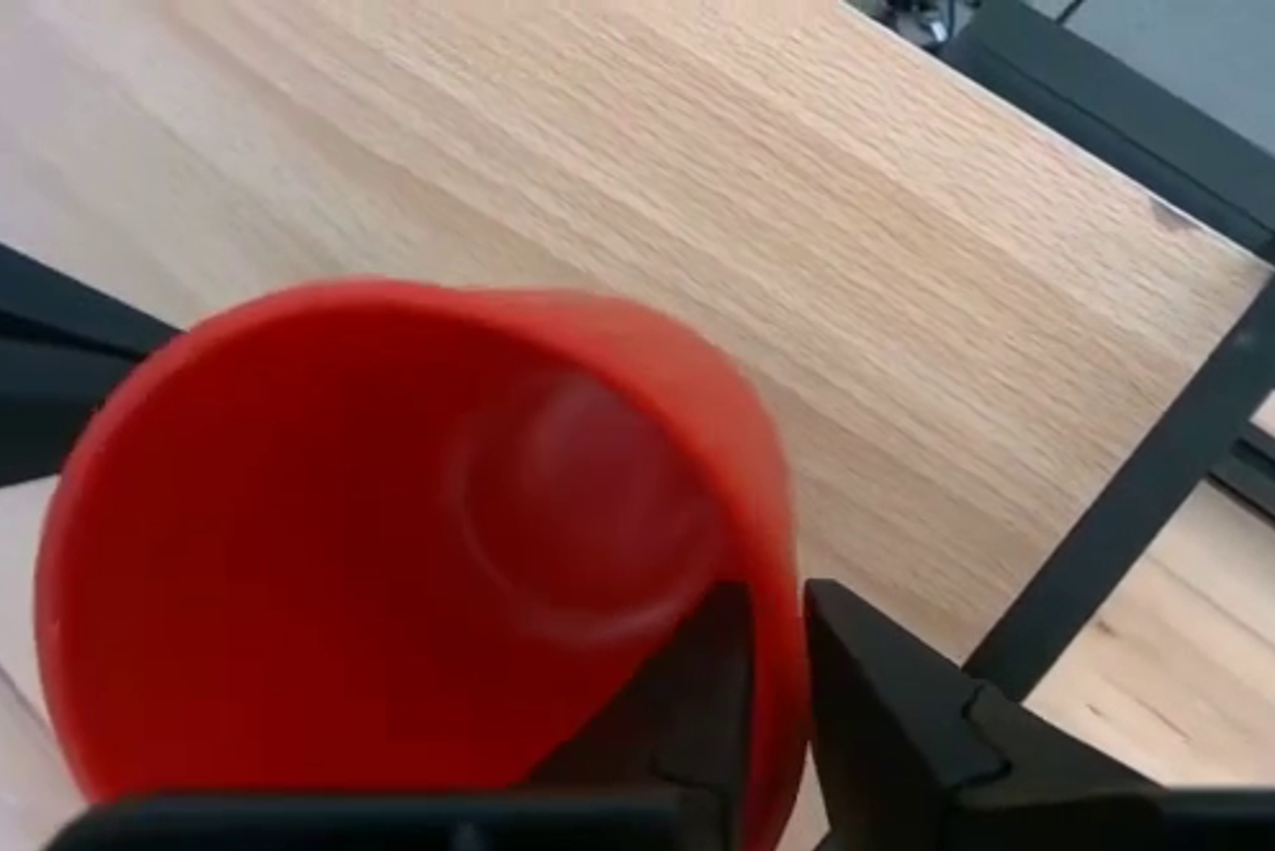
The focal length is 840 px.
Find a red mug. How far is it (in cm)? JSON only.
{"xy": [420, 487], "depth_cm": 14.8}
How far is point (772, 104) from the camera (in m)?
0.194
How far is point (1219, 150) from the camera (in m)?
0.663
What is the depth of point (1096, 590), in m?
0.146
